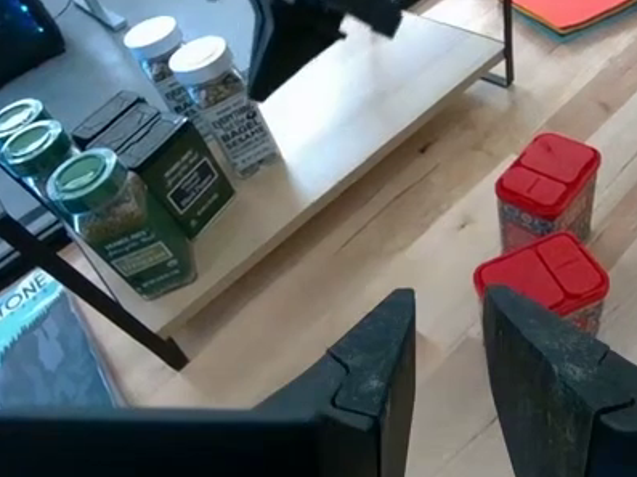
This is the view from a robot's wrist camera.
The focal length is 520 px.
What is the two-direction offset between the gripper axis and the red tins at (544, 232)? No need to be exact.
8 centimeters to the right and 6 centimeters down
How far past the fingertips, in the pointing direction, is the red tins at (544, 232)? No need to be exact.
21 centimeters
